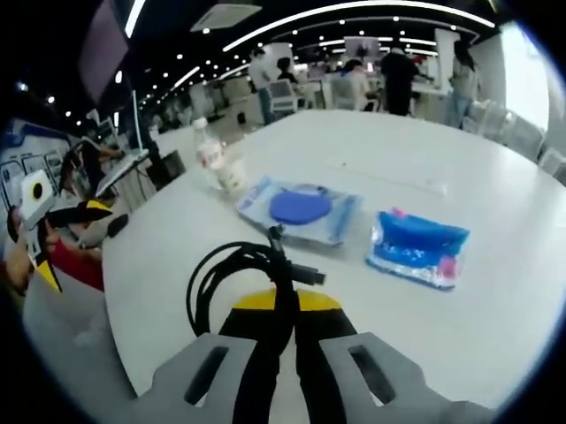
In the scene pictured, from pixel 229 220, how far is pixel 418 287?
1.049 ft

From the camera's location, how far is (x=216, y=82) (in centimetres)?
409.9

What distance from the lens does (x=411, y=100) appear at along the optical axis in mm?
1872

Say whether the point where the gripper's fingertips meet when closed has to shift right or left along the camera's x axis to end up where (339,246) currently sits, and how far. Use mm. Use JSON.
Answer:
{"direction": "right", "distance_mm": 53}

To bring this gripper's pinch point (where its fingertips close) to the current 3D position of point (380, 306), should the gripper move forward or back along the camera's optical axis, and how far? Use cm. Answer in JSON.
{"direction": "forward", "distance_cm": 3.8}

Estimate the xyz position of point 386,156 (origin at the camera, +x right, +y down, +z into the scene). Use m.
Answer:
(0.244, -0.127, 0.405)

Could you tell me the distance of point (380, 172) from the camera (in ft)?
1.17

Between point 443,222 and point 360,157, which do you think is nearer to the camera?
point 443,222

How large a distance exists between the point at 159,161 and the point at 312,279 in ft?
3.00

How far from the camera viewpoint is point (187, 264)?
0.880ft

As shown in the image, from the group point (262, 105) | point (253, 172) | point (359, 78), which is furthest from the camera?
point (262, 105)

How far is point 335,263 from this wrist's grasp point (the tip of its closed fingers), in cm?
10.9

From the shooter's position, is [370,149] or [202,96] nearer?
[370,149]

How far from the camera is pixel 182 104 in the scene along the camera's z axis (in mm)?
4102

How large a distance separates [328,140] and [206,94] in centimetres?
530.1

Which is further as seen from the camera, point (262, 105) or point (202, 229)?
point (262, 105)

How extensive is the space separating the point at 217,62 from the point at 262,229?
5.65 metres

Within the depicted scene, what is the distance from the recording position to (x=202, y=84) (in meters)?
4.02

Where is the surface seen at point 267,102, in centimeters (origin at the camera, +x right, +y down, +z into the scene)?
(-37.2, -201.3, 316.6)

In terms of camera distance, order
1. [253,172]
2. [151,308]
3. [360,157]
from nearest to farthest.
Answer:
[151,308] < [360,157] < [253,172]

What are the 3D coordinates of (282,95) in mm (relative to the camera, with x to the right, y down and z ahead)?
(-67, -1688, 2454)

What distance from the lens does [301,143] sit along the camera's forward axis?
1.842 feet

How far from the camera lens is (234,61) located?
3810 millimetres

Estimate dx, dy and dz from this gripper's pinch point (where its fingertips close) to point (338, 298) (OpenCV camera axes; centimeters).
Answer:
(4.6, 4.5, 6.0)

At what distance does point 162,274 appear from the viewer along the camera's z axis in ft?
0.85

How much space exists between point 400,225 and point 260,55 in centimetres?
386.9

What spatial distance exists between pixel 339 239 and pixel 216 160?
30.6 centimetres
